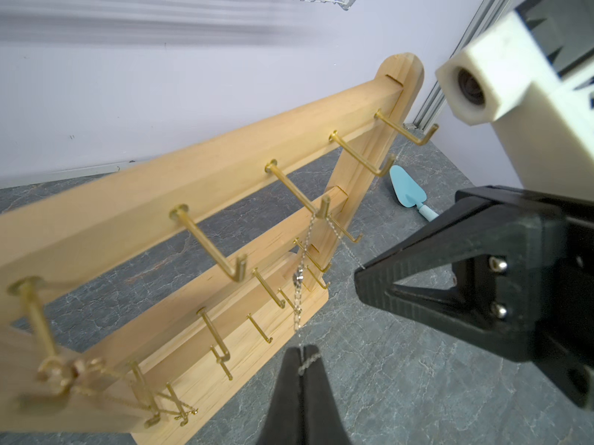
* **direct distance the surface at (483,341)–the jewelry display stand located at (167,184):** 13.6 cm
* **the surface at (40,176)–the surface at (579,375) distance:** 57.7 cm
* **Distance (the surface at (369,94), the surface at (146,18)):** 35.3 cm
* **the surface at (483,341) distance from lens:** 10.7 cm
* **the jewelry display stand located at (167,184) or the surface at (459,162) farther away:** the surface at (459,162)
